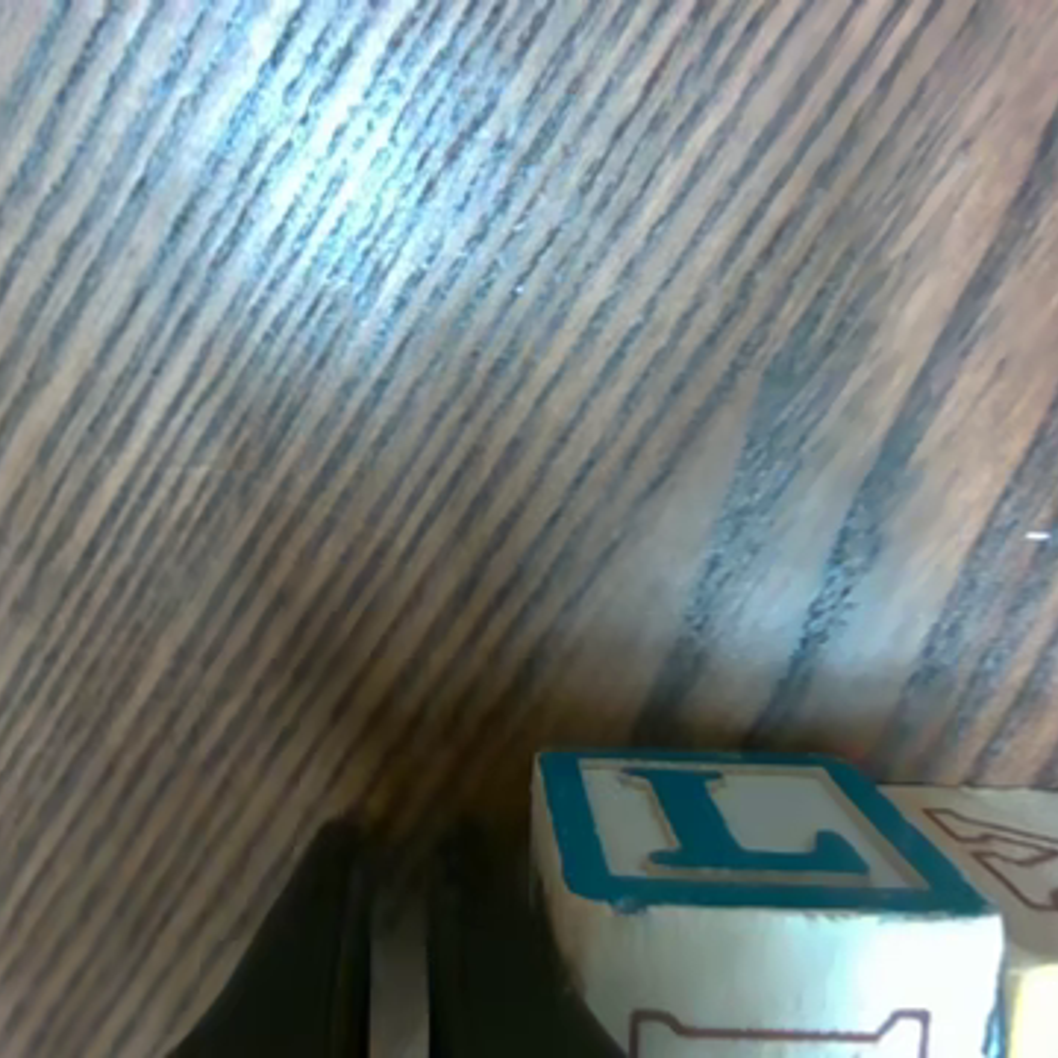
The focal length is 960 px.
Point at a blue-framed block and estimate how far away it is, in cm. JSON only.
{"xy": [947, 894], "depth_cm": 6.8}
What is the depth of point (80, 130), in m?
0.09
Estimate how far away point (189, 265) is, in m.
0.09
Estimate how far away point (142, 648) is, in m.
0.10
